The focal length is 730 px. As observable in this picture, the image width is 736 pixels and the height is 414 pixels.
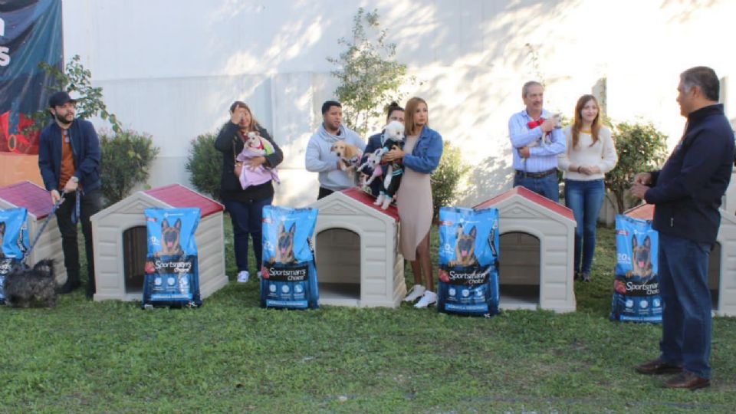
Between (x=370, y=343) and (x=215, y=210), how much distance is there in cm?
232

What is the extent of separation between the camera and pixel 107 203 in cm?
1151

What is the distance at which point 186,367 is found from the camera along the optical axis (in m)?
4.38

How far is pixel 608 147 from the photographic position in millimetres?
6328

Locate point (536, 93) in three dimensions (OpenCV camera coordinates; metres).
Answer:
(1.37, -0.93, 6.00)

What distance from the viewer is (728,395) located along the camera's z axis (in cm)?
389

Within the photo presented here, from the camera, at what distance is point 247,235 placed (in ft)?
22.0

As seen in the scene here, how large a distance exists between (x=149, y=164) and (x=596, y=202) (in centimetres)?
753

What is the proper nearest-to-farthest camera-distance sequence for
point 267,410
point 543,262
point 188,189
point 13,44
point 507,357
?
point 267,410 < point 507,357 < point 543,262 < point 188,189 < point 13,44

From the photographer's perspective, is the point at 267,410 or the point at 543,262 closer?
the point at 267,410

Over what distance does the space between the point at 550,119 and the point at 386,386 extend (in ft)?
9.35

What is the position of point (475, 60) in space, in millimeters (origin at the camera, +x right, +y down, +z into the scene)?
(1571, -2130, 10711)

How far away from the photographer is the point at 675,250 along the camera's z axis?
13.1ft

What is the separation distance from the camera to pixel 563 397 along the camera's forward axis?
3.93 m

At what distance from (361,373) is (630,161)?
21.2 ft

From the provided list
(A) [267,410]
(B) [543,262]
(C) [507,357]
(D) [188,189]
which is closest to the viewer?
(A) [267,410]

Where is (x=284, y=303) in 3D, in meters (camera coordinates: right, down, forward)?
(-0.64, 0.74, 5.62)

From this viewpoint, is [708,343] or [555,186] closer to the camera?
[708,343]

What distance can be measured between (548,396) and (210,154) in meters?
8.02

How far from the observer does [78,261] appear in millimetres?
6574

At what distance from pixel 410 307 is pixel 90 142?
3007 mm

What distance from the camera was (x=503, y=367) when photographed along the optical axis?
4.39 meters

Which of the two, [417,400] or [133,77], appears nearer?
[417,400]
